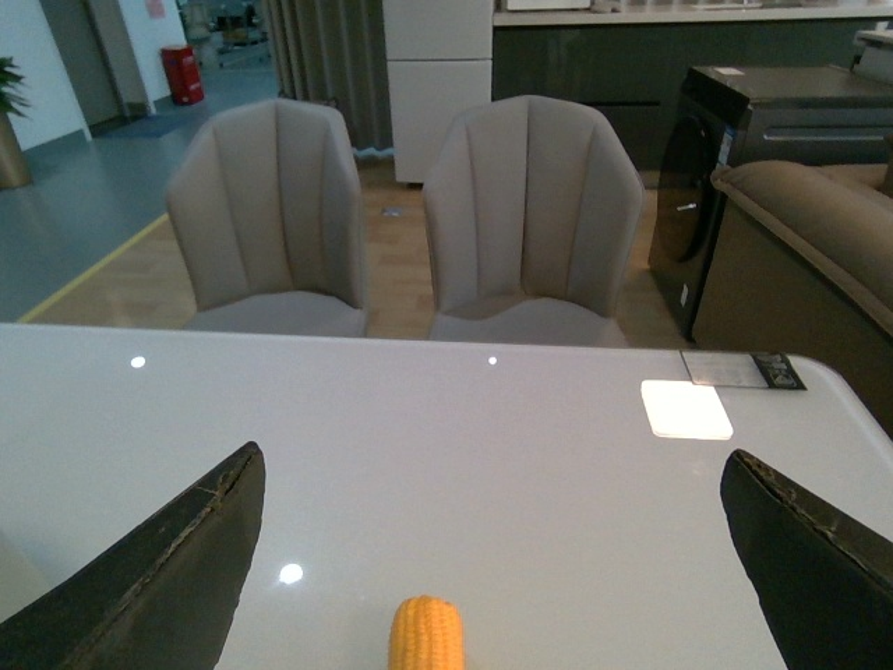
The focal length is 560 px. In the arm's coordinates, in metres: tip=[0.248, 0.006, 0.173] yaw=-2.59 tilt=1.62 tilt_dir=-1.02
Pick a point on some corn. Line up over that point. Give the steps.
Corn: pixel (426, 635)
Spot straight below the gripper: below the image
Gap right in the image: about -0.029 m
Gap up in the image: about 0.153 m
Image right, in the arm's axes = (cos(yaw), sin(yaw)) = (cos(-2.59), sin(-2.59)) = (-0.852, -0.524)
Image up, in the arm's axes = (-sin(yaw), cos(yaw)) = (0.524, -0.852)
Move = gap right * image right + gap up * image up = -0.029 * (-0.852, -0.524) + 0.153 * (0.524, -0.852) = (0.105, -0.115) m
Goal = tip + move = (0.248, 0.006) + (0.105, -0.115) = (0.353, -0.109) m
Length of the move = sqrt(0.105^2 + (-0.115)^2) = 0.156 m
Lined up to begin with (within 0.02 m)? 0.156 >= 0.02, so no
